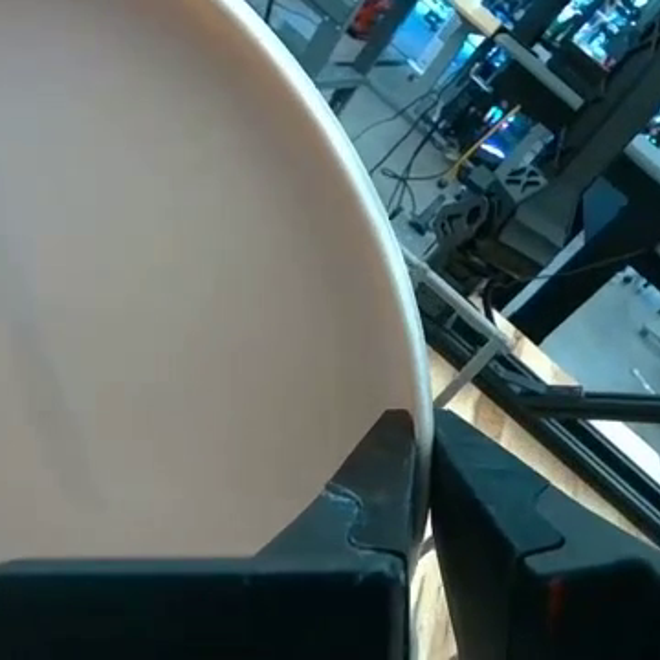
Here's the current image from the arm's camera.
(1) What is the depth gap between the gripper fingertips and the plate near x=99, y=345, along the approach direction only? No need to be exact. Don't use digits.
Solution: Three centimetres
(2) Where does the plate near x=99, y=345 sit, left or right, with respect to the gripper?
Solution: Left
